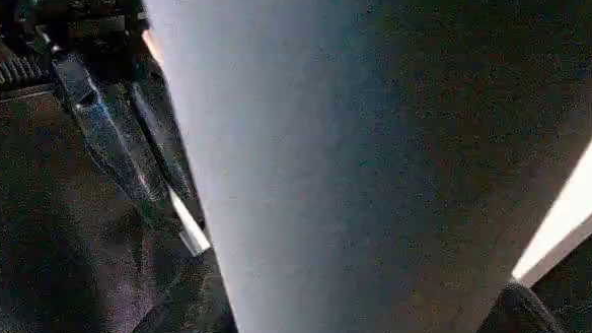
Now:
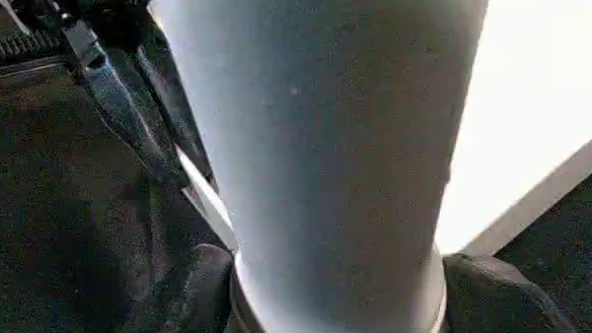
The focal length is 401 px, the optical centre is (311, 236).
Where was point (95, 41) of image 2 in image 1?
[87, 77]
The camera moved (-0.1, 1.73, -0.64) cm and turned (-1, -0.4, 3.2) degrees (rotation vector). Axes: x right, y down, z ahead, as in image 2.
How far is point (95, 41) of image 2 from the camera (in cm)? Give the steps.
Same point in image 1: (87, 77)
Lens distortion: small
With the camera's turn undone = (87, 77) rotated by (1, 0.4, -3.2) degrees = (80, 82)
Parallax in y = 82 − 41 = 41 px
Pixels from centre = 82 − 236 = -154 px
Depth = (focal length × move down − pixels from centre × move ahead) ÷ parallax = (401 × 1.73 − (-154) × (-0.64)) ÷ 41 = (693.73 − 98.56) ÷ 41 = 595.17 ÷ 41 = 14.5 cm
